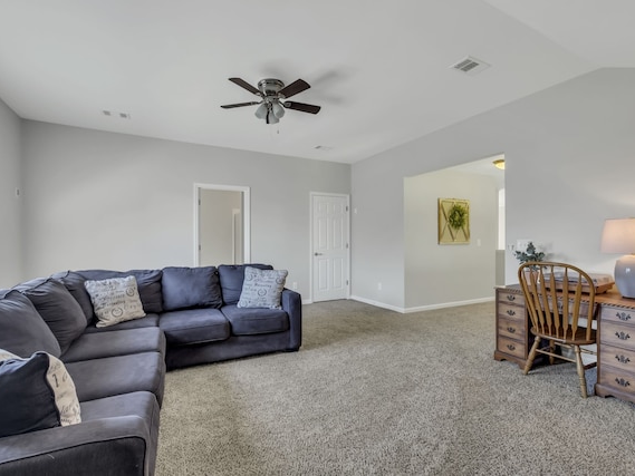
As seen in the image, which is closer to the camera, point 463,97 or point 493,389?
point 493,389

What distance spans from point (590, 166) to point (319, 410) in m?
3.11

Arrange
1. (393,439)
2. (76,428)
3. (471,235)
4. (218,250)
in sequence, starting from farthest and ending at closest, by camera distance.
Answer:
(218,250) > (471,235) > (393,439) > (76,428)

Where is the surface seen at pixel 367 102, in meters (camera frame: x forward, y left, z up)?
(3.48, -0.53, 1.44)

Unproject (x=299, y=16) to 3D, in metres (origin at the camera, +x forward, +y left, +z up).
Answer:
(2.15, 0.12, 1.46)

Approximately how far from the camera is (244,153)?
5283mm

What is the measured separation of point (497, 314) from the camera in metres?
3.13

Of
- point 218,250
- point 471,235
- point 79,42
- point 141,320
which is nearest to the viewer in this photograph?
point 79,42

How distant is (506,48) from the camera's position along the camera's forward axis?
99.9 inches

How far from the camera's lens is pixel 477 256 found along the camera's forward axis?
5.74 m

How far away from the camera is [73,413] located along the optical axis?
1074mm

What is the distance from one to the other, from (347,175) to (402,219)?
1.65 metres

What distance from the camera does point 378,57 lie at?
2639 millimetres

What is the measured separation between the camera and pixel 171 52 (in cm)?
257

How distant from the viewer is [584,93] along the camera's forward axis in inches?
117

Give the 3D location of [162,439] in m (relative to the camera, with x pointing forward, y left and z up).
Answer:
(1.88, 0.90, -1.17)

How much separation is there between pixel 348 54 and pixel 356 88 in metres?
0.59

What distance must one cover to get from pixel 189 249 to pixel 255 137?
6.25 feet

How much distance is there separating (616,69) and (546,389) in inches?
106

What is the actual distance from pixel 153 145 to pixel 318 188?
2.72m

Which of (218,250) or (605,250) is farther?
(218,250)

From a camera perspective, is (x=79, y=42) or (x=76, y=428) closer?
(x=76, y=428)

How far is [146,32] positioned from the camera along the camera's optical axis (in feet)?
7.59
